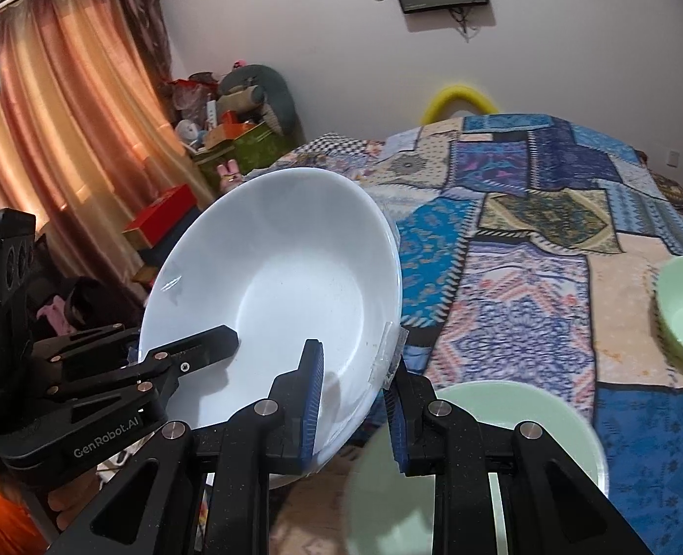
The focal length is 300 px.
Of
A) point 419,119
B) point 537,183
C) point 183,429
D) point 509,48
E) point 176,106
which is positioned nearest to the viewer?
point 183,429

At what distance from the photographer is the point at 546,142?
528 millimetres

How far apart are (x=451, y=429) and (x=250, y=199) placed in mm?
145

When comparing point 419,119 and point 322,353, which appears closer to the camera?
point 322,353

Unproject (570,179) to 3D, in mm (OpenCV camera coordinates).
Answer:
(428, -184, 427)

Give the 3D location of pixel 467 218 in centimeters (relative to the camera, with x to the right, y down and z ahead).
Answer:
(18.7, -8.8, 42.0)

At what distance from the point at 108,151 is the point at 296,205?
172.9 centimetres

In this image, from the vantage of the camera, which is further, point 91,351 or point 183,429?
point 91,351

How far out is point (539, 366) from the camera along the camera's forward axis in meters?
0.22

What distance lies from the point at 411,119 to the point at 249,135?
84.6 centimetres

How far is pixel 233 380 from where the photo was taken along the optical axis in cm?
14.9

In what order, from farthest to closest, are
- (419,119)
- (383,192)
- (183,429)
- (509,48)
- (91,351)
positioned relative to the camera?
1. (419,119)
2. (509,48)
3. (383,192)
4. (91,351)
5. (183,429)

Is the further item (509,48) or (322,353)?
(509,48)

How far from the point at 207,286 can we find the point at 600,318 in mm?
357

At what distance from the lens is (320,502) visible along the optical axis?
0.655 feet

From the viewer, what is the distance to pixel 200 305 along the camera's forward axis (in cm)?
16.7

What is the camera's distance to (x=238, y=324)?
0.17 m

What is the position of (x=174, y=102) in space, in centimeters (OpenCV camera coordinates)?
(-107.9, -111.9, 149.3)

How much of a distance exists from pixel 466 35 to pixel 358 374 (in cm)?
150.7

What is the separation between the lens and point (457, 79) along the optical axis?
3.720 ft

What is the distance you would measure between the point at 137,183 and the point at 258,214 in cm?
168.4

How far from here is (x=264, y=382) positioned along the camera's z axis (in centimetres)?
14.3

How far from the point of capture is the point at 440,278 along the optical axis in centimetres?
36.2
